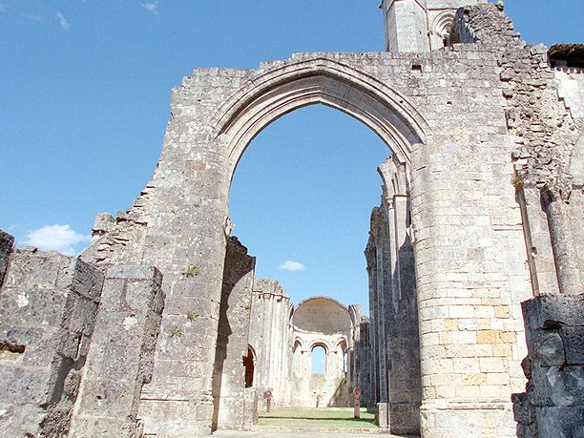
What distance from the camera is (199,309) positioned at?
8.99 m

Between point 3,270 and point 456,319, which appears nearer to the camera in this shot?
point 3,270

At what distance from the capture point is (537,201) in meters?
8.84

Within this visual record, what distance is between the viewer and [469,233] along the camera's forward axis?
8928mm

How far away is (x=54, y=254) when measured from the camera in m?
3.72

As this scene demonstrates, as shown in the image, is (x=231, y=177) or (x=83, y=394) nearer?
(x=83, y=394)

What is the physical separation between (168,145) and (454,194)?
6.24 meters

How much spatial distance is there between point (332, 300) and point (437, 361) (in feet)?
81.0

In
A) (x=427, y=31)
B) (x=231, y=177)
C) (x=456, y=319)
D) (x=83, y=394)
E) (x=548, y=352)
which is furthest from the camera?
(x=427, y=31)

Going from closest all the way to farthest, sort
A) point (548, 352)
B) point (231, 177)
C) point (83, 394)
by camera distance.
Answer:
point (548, 352), point (83, 394), point (231, 177)

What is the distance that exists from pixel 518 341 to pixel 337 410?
17.4 meters

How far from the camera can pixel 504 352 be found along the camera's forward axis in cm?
811

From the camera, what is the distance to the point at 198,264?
366 inches

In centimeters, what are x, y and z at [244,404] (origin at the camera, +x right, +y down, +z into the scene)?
(-106, 422, 1054)

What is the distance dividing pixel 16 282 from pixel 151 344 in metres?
1.18

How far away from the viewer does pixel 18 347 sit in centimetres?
349

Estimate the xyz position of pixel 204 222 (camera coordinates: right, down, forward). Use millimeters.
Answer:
(-1798, 77, 9667)

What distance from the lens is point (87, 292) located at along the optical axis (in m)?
3.88

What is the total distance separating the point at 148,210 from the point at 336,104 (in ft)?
16.6

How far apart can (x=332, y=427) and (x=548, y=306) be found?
8880 millimetres

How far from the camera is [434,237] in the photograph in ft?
29.5

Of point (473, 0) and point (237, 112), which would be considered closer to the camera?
point (237, 112)

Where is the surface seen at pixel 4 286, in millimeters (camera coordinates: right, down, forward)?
(-2169, 512, 3605)
